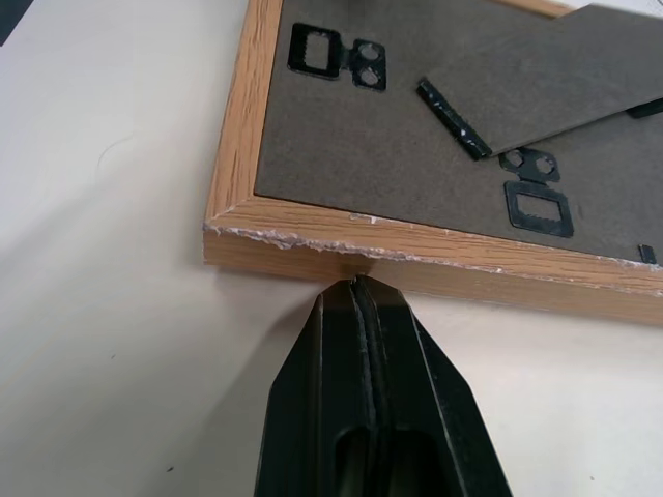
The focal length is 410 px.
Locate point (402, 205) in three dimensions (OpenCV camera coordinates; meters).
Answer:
(0.017, -0.010, 0.092)

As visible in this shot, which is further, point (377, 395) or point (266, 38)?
point (266, 38)

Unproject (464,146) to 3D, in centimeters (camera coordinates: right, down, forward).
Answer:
(3.7, -2.7, 10.8)

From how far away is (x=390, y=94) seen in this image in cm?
11.1

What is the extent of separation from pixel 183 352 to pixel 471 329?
2.90 inches

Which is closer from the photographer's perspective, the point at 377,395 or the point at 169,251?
the point at 377,395

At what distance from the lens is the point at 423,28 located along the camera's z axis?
13.1cm

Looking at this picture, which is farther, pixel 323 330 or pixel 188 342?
pixel 188 342

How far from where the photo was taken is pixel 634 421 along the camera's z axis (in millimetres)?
112

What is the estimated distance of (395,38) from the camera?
0.125 meters

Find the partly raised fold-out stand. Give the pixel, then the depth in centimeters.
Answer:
(550, 74), 13.1 centimeters

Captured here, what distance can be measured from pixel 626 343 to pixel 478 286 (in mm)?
68

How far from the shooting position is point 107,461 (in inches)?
3.18

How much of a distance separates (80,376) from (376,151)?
0.083 meters

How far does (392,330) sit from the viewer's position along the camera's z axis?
0.228 ft

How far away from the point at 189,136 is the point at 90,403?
7.5cm

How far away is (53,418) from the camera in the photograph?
0.270 feet

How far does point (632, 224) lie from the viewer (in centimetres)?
11.0
